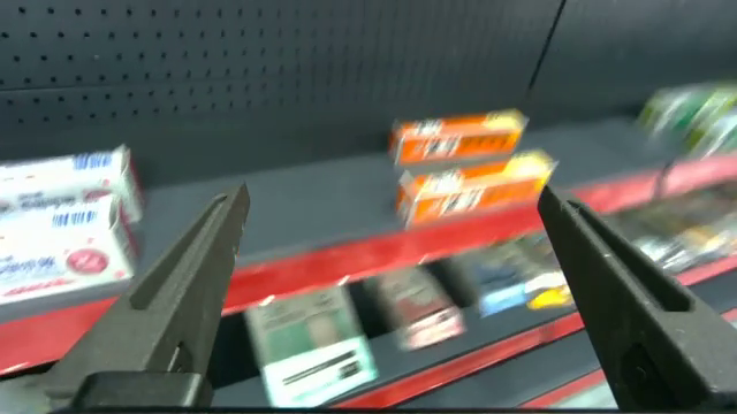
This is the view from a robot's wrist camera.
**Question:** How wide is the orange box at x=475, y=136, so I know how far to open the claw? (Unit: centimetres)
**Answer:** 5.6 centimetres

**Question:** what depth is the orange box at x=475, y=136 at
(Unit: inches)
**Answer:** 19.9 inches

